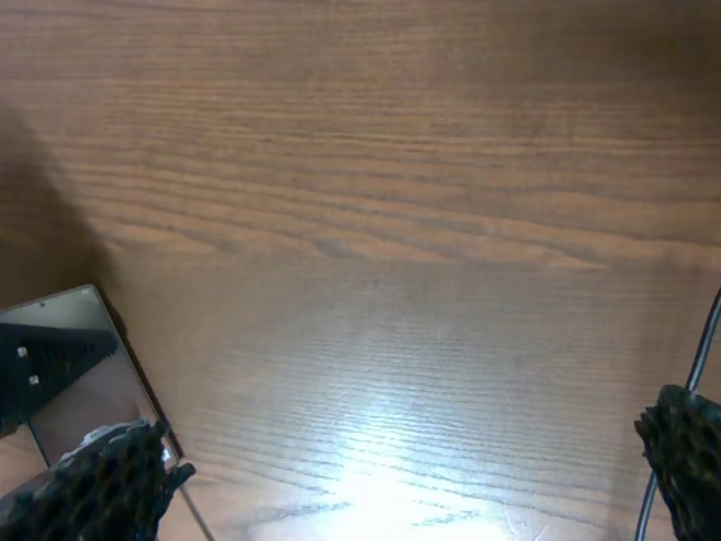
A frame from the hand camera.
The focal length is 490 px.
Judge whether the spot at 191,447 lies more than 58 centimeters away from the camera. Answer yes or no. no
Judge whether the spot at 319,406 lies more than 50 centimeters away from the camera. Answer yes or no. no
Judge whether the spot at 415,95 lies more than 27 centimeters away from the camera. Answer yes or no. yes
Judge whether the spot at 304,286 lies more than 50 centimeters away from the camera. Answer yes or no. no
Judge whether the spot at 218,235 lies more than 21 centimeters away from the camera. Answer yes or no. yes
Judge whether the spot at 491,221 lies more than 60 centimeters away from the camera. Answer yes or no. no
